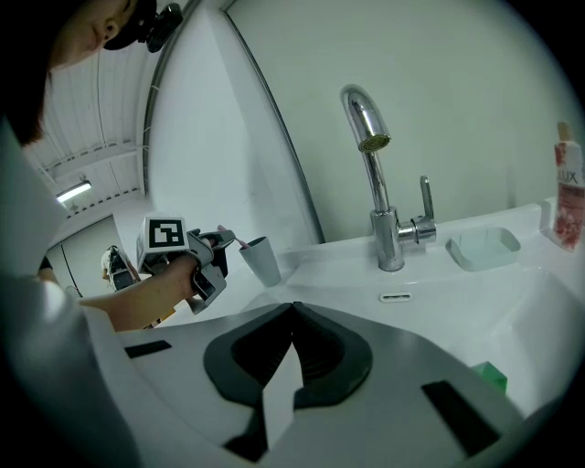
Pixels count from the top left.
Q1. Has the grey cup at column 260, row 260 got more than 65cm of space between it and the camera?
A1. No

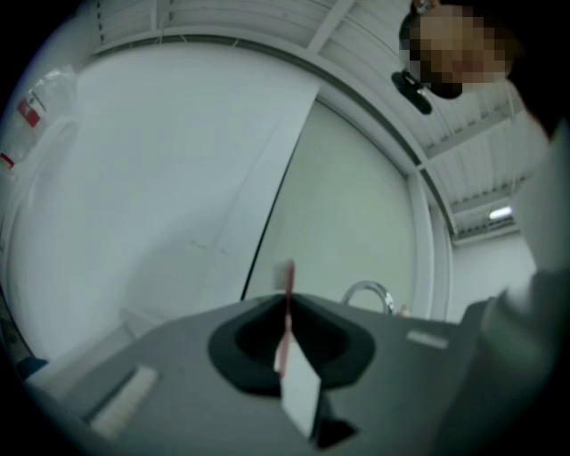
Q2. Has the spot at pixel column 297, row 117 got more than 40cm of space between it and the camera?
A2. Yes

